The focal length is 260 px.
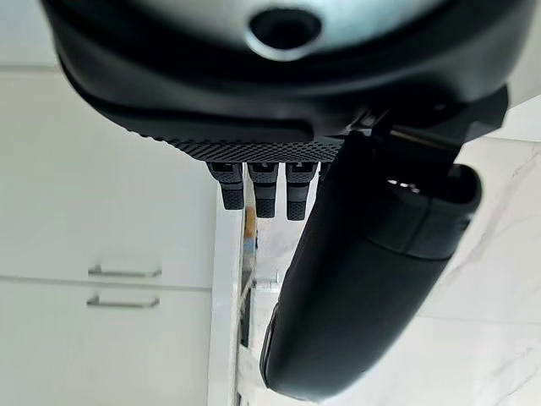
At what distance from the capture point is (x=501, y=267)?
97.8cm

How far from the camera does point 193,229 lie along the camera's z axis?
0.518 m

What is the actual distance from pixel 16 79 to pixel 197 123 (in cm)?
72.6

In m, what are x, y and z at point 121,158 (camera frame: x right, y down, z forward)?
(-0.323, -0.110, 0.513)

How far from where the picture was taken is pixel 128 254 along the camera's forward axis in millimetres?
518

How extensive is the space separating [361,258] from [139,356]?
627 millimetres

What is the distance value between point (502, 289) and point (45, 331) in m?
1.418

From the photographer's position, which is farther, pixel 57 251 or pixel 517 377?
pixel 517 377

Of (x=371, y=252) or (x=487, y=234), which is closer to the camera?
(x=371, y=252)

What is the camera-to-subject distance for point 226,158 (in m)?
0.097

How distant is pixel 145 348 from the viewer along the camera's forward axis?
20.74 inches

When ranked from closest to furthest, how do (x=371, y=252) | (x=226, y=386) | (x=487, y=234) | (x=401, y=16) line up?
(x=401, y=16)
(x=371, y=252)
(x=226, y=386)
(x=487, y=234)

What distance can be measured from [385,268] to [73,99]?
67.5 cm

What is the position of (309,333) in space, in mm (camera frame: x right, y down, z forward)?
(8, 37, 79)

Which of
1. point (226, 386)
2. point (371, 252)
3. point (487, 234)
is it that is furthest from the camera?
point (487, 234)

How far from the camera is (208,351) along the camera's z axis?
526 millimetres

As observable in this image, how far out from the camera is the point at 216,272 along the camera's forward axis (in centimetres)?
49.9

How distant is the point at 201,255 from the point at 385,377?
3.037ft

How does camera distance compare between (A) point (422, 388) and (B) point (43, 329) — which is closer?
(B) point (43, 329)

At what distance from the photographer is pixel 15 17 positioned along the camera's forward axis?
12.89 inches

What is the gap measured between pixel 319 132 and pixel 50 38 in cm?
54.1

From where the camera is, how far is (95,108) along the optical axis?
63 mm

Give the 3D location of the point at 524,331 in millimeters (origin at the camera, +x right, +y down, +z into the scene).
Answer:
(949, 460, 985)
